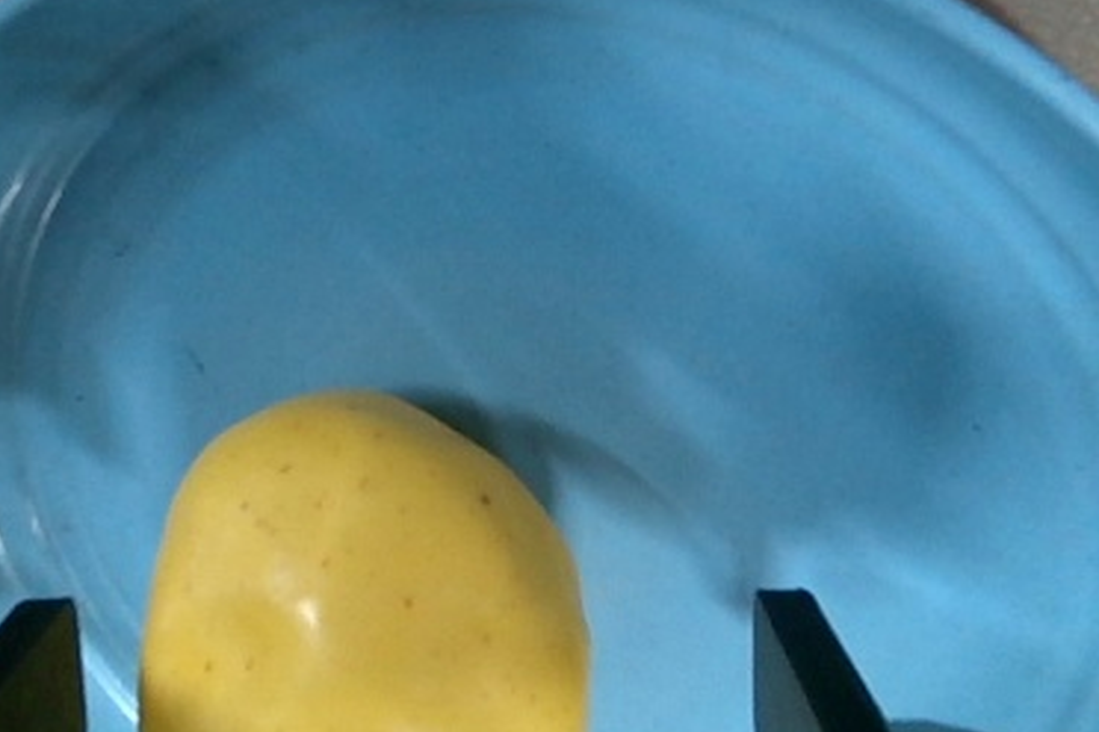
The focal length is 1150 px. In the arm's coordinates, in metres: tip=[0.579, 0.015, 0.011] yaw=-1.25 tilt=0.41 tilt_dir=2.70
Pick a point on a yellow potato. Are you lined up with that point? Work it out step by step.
Yellow potato: at (364, 662)
Spot straight below the gripper: (419, 618)
Error right in the image ≈ 0.005 m (measured parallel to the ground, though from here the point appears left of the landing spot)
Error up in the image ≈ 0.022 m (measured parallel to the ground, though from here the point appears below the landing spot)
Image right, in the arm's axes = (cos(yaw), sin(yaw)) = (cos(-1.25), sin(-1.25)) = (0.315, -0.949)
Image up, in the arm's axes = (-sin(yaw), cos(yaw)) = (0.949, 0.315)
Move = error right * image right + error up * image up = 0.005 * (0.315, -0.949) + 0.022 * (0.949, 0.315) = (0.022, 0.002) m
New position = tip + move = (0.579, 0.015) + (0.022, 0.002) = (0.601, 0.017) m
Length of the move = sqrt(0.022^2 + 0.002^2) = 0.022 m
Lined up (within 0.02 m)? 0.022 >= 0.02, so no
